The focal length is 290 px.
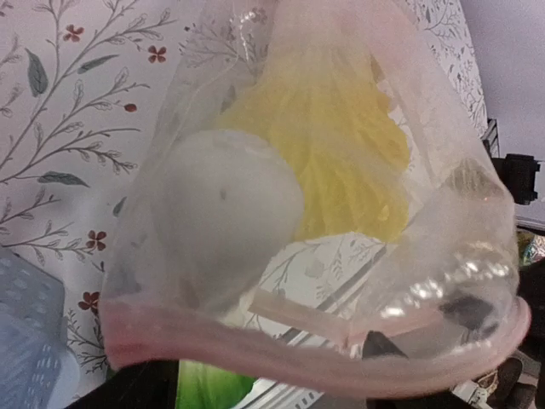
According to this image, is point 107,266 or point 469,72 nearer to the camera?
point 107,266

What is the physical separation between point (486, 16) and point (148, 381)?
77.7cm

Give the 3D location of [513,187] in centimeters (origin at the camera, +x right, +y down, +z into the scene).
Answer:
(42.9, -2.3, 38.8)

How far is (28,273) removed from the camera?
13.1 cm

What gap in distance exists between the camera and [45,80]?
0.447 feet

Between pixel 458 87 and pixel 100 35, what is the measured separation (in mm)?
529

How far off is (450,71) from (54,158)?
21.52 inches

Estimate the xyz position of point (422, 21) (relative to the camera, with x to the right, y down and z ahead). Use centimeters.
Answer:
(23.2, -27.1, 34.1)

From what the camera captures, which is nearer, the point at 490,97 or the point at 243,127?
the point at 243,127

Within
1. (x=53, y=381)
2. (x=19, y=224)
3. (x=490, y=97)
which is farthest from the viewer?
(x=490, y=97)

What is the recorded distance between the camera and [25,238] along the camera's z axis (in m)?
0.142

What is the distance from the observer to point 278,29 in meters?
0.217

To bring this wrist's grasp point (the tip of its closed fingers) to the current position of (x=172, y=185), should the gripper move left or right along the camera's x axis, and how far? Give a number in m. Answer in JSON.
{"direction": "left", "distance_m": 0.066}

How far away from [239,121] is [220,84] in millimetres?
31

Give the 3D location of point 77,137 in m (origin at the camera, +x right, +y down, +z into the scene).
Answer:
(-0.123, -0.040, 0.154)

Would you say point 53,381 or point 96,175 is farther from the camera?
point 96,175

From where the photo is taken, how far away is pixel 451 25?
399mm

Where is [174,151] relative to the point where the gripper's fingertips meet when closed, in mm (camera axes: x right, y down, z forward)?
(-65, -85, 95)

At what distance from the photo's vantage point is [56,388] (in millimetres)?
89

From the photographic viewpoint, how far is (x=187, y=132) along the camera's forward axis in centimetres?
19.2

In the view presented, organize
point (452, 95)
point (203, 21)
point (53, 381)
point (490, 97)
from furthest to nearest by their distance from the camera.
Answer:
point (490, 97) → point (452, 95) → point (203, 21) → point (53, 381)

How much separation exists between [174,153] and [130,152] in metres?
0.030

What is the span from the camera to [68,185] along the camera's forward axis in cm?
15.5

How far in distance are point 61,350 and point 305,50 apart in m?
0.266

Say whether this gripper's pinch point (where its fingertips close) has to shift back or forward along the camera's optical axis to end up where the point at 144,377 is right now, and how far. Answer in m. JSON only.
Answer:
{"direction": "back", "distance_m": 0.029}

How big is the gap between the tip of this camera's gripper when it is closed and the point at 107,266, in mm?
138

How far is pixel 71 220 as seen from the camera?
0.520 ft
